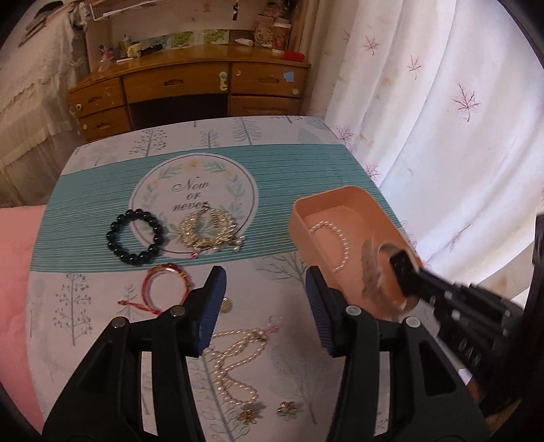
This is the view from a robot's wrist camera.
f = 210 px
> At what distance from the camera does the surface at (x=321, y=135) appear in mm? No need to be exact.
459
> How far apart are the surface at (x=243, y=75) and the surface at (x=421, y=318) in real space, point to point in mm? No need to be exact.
982
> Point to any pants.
no pants in view
